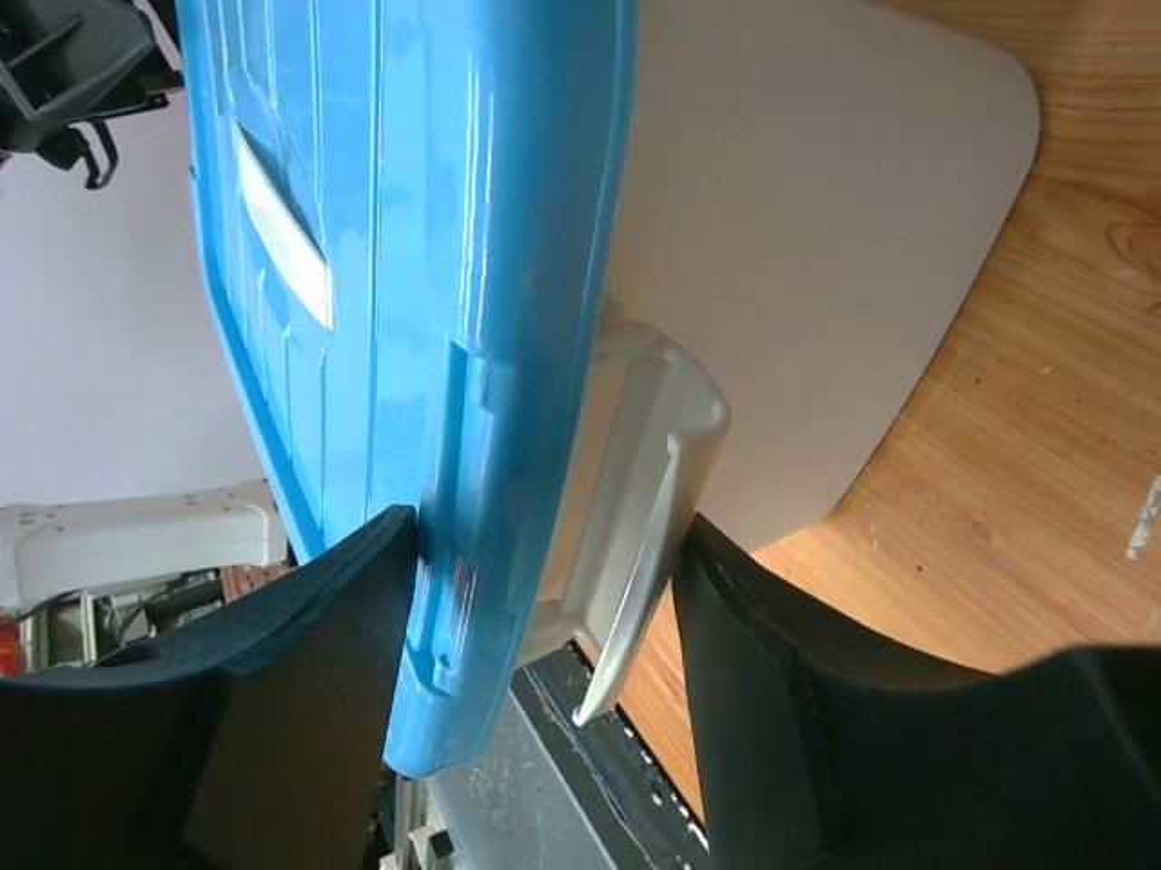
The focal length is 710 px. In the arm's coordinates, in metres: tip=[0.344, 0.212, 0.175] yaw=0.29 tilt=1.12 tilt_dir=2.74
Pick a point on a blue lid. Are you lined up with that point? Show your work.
Blue lid: pixel (409, 162)
Going straight down, the gripper lands at: (583, 514)
Offset right in the picture ≈ -0.007 m
Offset up in the picture ≈ 0.071 m
Picture right, in the arm's axes = (cos(yaw), sin(yaw)) = (cos(0.29), sin(0.29)) = (0.958, 0.286)
Picture up, in the arm's axes = (-sin(yaw), cos(yaw)) = (-0.286, 0.958)
Move = offset right * picture right + offset up * picture up = -0.007 * (0.958, 0.286) + 0.071 * (-0.286, 0.958) = (-0.027, 0.066) m
New position = tip + move = (0.344, 0.212) + (-0.027, 0.066) = (0.317, 0.278) m
Distance to move = sqrt((-0.027)^2 + 0.066^2) = 0.071 m
Lined up (within 0.02 m)? 0.071 >= 0.02, so no
